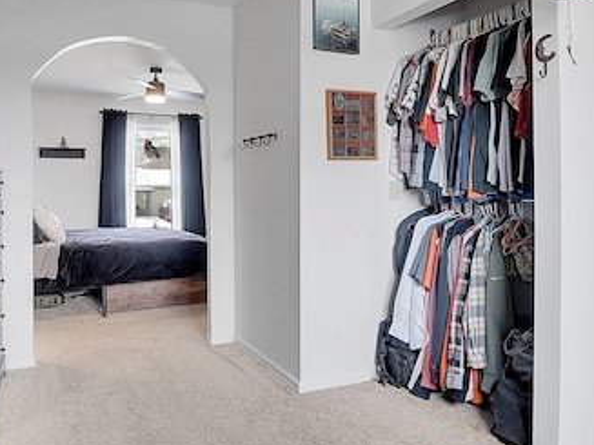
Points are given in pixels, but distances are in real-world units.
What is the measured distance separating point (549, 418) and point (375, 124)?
1.76 m

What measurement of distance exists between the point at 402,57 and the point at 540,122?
1.33m

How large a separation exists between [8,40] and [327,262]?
7.80 feet

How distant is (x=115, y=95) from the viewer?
24.2ft

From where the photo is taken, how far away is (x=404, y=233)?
10.6 feet

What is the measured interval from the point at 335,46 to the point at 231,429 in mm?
2057

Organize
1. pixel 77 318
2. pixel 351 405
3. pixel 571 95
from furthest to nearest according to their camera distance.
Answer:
1. pixel 77 318
2. pixel 351 405
3. pixel 571 95

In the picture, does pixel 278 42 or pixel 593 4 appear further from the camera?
pixel 278 42

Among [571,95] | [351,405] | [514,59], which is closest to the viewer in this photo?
[571,95]

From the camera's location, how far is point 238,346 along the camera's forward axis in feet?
13.1

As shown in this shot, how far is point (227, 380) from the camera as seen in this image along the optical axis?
331cm

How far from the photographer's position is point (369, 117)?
321 cm

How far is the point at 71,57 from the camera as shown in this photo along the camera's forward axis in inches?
209

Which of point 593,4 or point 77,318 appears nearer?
point 593,4

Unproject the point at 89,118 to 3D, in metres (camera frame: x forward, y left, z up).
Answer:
(7.79, 2.89, 1.46)

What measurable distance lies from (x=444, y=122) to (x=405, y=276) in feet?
2.79

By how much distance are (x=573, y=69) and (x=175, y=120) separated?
6848 mm

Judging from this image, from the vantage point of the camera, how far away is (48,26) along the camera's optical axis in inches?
138

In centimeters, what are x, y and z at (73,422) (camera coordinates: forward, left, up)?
(275, 106, -94)

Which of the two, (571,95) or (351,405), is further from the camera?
(351,405)

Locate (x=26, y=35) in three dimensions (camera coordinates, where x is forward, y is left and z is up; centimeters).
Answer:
(344, 168, 117)

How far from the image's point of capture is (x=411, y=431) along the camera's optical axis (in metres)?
2.61

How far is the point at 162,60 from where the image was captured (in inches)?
211
